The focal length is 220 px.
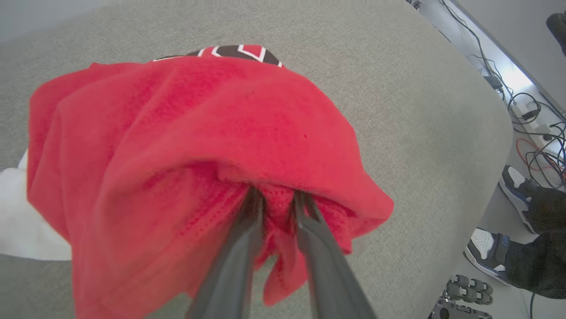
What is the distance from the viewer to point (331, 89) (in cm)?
24.8

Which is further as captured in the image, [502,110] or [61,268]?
[502,110]

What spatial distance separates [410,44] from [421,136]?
0.550 ft

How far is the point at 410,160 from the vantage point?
0.814 feet

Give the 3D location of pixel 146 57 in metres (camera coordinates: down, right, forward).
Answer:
(-0.093, -0.132, 0.209)

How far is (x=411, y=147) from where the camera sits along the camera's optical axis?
10.03 inches

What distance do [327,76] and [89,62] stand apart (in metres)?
0.24

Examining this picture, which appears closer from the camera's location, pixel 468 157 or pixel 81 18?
pixel 81 18

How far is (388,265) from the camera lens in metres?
0.20

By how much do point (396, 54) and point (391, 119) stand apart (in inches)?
4.82

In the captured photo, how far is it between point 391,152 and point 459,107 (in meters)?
0.17

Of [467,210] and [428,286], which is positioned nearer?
[428,286]

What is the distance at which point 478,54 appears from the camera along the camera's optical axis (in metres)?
1.20

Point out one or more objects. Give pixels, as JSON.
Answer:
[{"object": "garment", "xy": [199, 133]}]

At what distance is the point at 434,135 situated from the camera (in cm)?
27.5

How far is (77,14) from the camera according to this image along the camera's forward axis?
22.4 centimetres

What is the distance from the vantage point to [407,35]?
0.35 metres

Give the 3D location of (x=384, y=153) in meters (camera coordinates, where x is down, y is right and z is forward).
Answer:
(0.001, 0.112, 0.239)
